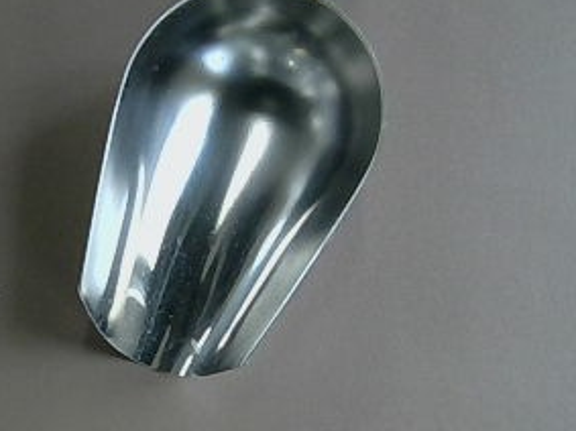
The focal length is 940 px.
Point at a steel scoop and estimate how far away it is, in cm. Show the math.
Location: (249, 108)
Opposite edges: (129, 67), (377, 138)
Size in the image = √((377 − 129)² + (138 − 67)²) = 258 px
True size ≈ 9.6 cm
Depth = focal length × true size ÷ size in the image = 940 × 9.6 ÷ 258 = 35.0 cm
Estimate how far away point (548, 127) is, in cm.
38.9
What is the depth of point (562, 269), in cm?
38.1
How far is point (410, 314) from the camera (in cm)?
37.7
